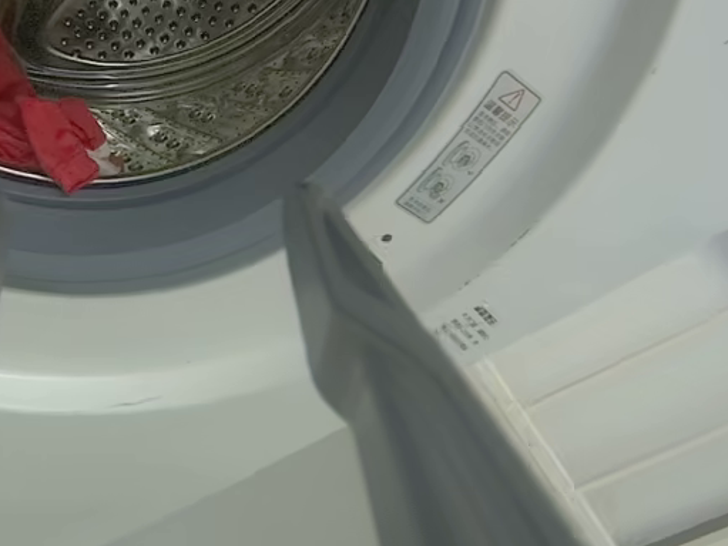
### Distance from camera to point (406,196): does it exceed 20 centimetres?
yep

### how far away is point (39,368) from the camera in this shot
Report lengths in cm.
About 39.6 centimetres from the camera.

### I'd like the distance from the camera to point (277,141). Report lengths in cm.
I'd estimate 37.9 centimetres.

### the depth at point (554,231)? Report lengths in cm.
The camera is 38.4 centimetres from point (554,231).

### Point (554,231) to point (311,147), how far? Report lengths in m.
Best guess: 0.125 metres.

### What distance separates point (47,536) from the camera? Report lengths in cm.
About 49.7 centimetres from the camera.

